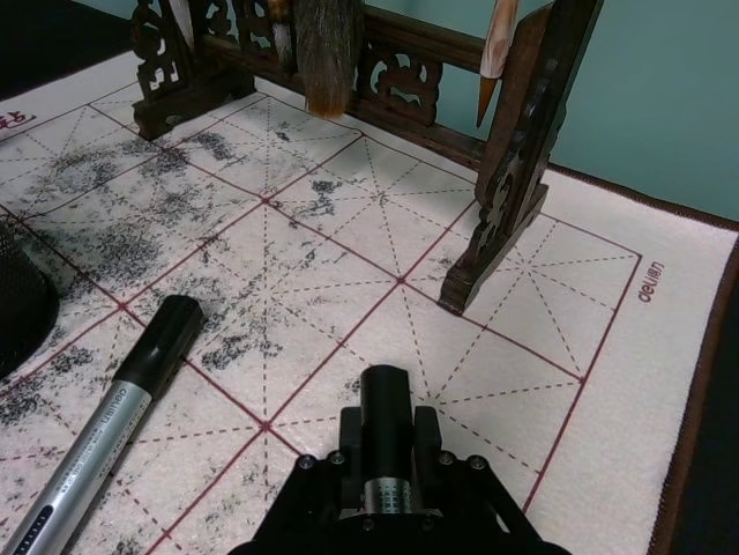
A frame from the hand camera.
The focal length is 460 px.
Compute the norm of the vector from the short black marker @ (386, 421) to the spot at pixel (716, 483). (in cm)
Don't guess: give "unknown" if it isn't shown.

13.2

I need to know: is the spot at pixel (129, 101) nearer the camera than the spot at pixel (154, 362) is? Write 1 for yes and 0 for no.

0

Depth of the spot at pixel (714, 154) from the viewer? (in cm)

26.9

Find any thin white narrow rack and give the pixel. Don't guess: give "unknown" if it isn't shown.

unknown

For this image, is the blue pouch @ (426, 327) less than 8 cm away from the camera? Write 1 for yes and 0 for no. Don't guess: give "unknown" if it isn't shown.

unknown

